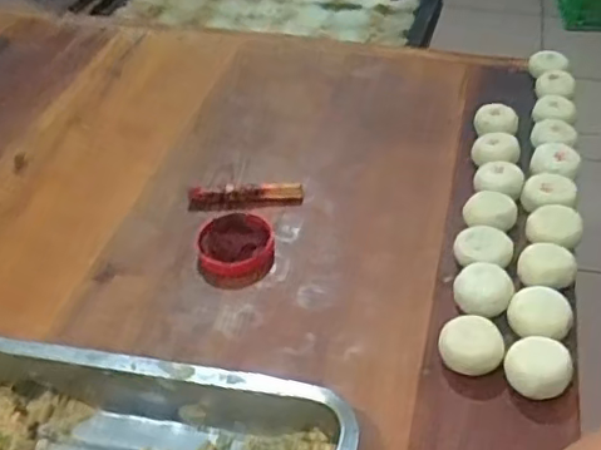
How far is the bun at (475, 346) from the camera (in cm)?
56.1
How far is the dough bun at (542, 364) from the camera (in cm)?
54.2
